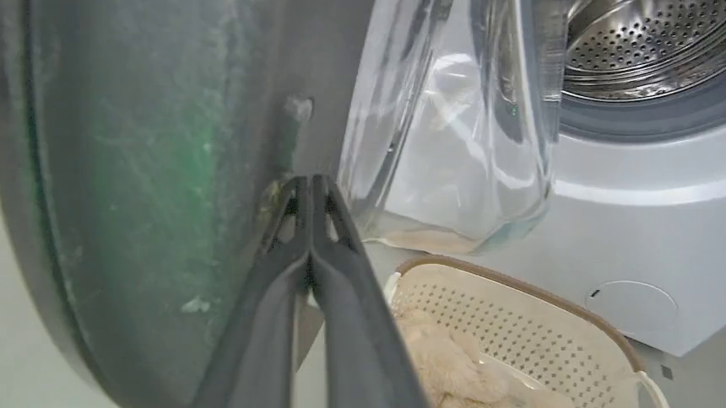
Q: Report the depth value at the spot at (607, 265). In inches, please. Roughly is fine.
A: around 24 inches
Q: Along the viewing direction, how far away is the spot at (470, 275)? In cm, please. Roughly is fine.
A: around 56 centimetres
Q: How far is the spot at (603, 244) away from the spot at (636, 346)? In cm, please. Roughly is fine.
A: around 23 centimetres
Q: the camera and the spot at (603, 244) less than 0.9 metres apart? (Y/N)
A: Y
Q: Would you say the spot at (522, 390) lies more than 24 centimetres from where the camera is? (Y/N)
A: Y
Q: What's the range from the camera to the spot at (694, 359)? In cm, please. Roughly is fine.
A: around 71 centimetres
